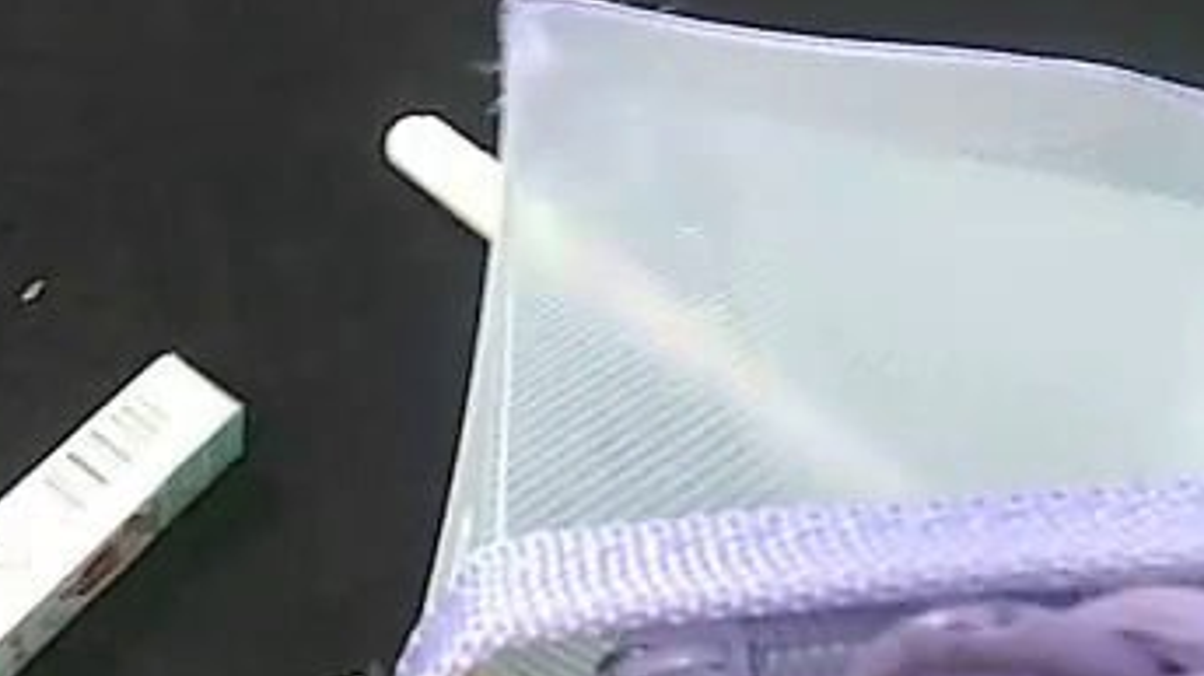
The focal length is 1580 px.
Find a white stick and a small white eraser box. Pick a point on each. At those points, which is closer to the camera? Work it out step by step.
White stick: at (442, 162), depth ≈ 28.4 cm
Small white eraser box: at (61, 534), depth ≈ 22.6 cm
Comparison: 22.6 < 28.4
Closer to the camera: small white eraser box
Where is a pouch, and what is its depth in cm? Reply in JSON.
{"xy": [964, 355], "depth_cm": 25.3}
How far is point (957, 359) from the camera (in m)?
0.25
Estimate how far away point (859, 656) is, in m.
0.15
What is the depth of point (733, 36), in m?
0.29
